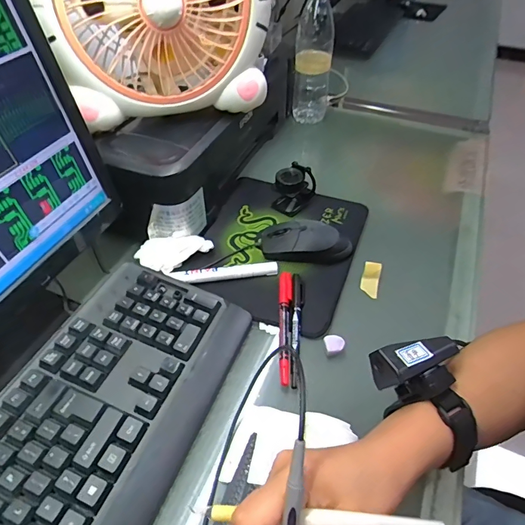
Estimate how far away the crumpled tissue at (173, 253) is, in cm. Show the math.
Endpoints: (134, 258), (213, 245)
Real size ≈ 10.0 cm
Size in the image = √((213 − 134)² + (258 − 245)²) = 80 px
Focal length ≈ 400 px
Distance from the camera = focal length × real size ÷ size in the image = 400 × 10.0 ÷ 80 = 50.0 cm
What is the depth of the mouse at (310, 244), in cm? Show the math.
Endpoints: (256, 240), (353, 247)
Real size ≈ 12.4 cm
Size in the image = √((353 − 256)² + (247 − 240)²) = 97 px
Distance from the camera = focal length × real size ÷ size in the image = 400 × 12.4 ÷ 97 = 51.1 cm
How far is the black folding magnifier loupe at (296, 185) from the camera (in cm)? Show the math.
Endpoints: (294, 161), (293, 215)
Real size ≈ 7.9 cm
Size in the image = √((294 − 293)² + (215 − 161)²) = 54 px
Distance from the camera = focal length × real size ÷ size in the image = 400 × 7.9 ÷ 54 = 58.5 cm
